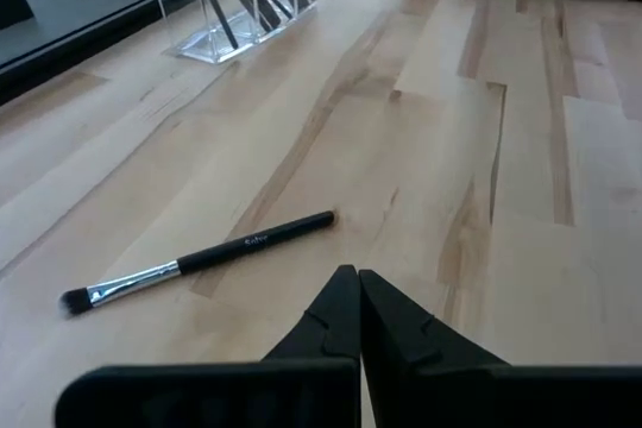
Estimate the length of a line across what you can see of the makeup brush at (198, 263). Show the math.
Physical size ≈ 13.5 cm
Edges: (60, 307), (333, 222)
Size in pixels = √((333 - 60)² + (307 - 222)²) = 286 px
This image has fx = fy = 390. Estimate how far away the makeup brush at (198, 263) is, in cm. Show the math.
Depth = focal length · physical size / size in pixels = 390 · 13.5 / 286 = 18.4 cm
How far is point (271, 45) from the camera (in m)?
0.367
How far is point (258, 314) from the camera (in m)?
0.173
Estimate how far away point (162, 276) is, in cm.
18.4
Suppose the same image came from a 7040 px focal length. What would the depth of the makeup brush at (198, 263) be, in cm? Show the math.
Depth = focal length · physical size / size in pixels = 7040 · 13.5 / 286 = 332.3 cm
